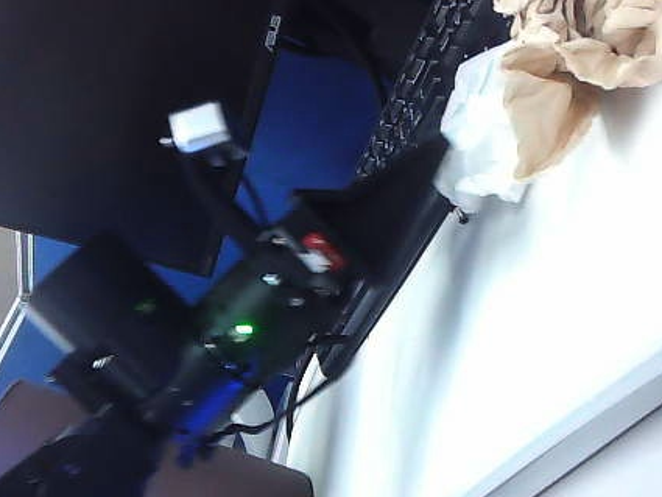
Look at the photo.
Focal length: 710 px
Which one is more distant from the lens: point (659, 120) or point (312, 128)? Answer in a sentence.

Between point (659, 120) and point (312, 128), the object deeper in the scene is point (312, 128).

Estimate how far from the lens point (231, 142) is. (Unit: meters) Round it. Answer in a sentence.

From the look of it, point (231, 142) is 0.33 metres from the camera.

Tell me the distance from the camera to point (648, 66). (Unit: meters) Round it. Answer in a sentence.

In camera coordinates, point (648, 66) has a depth of 0.24 metres.

Of point (58, 123) and point (64, 289), which lies nearer to the camera? Answer in a sentence.

Of point (58, 123) and point (64, 289), the lower depth value goes to point (64, 289).

